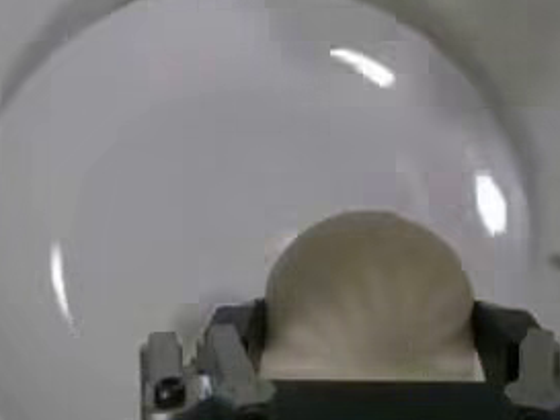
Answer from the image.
Need depth of the spot at pixel column 64, row 70 from the camera. -> about 34.5 centimetres
At what distance from the camera does the spot at pixel column 431, row 185 appear? -> about 39.4 centimetres
camera to the spot at pixel column 401, row 11 distance pls -> about 38.1 centimetres
Please verify whether the lens is less than 30 centimetres from the spot at pixel column 417, row 76. -> no
Depth to the spot at pixel column 437, row 132, please. -> about 38.2 centimetres
